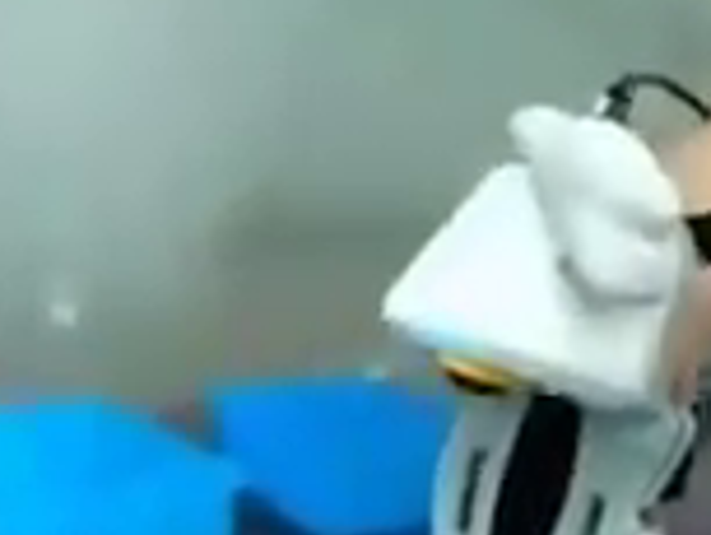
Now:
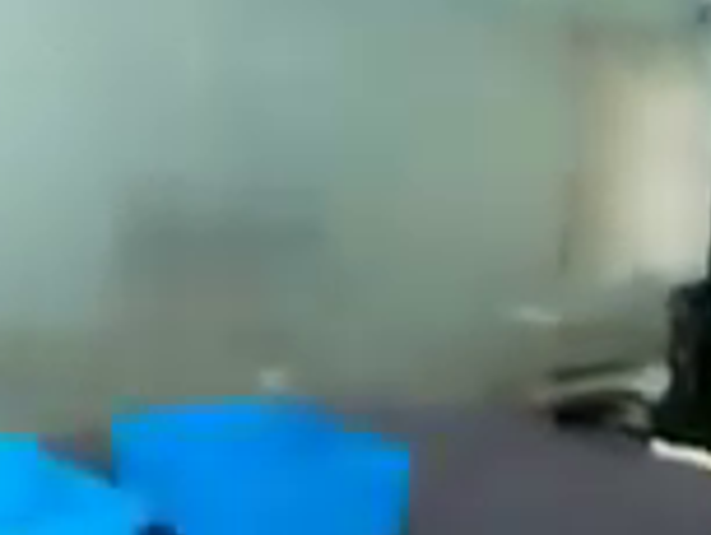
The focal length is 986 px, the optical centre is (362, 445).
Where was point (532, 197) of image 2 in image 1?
hidden
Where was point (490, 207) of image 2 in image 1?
hidden
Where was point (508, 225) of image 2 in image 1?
hidden
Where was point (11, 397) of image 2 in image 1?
[116, 373]
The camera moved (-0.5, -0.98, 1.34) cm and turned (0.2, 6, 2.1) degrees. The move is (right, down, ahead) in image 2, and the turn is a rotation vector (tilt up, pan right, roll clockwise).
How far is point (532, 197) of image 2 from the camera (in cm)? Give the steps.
Match in image 1: hidden, so can't triangulate
Depth: about 112.0 cm
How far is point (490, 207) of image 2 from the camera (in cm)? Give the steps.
Match in image 1: hidden, so can't triangulate
Depth: about 107.9 cm
